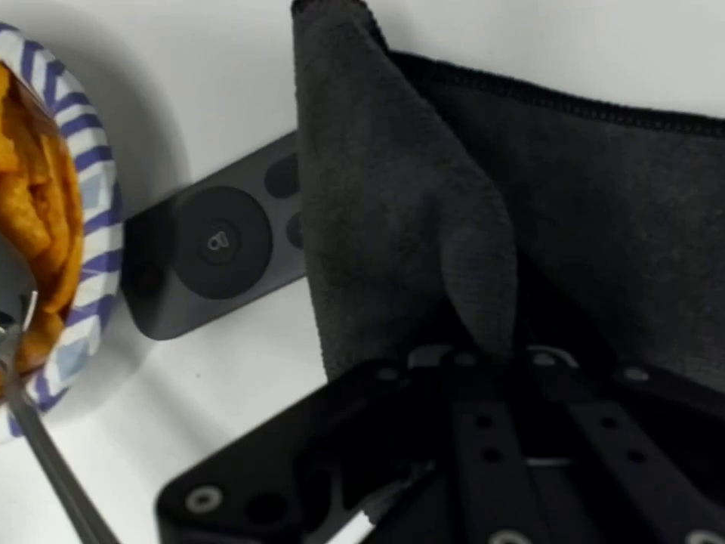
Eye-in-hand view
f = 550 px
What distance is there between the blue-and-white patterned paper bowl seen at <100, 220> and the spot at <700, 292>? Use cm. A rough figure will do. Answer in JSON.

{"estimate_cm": 18}

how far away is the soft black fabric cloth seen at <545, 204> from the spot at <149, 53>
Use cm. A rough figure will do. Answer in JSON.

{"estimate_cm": 15}

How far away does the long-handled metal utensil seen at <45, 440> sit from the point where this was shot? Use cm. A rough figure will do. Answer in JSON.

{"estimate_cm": 16}

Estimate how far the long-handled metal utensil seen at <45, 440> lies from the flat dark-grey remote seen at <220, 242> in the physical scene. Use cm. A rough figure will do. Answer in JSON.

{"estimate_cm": 8}

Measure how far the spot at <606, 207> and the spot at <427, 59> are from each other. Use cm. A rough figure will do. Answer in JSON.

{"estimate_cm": 7}

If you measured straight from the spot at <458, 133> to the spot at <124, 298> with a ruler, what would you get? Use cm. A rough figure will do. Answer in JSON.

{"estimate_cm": 13}

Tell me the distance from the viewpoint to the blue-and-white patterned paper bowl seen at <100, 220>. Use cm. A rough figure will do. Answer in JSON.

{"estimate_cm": 17}

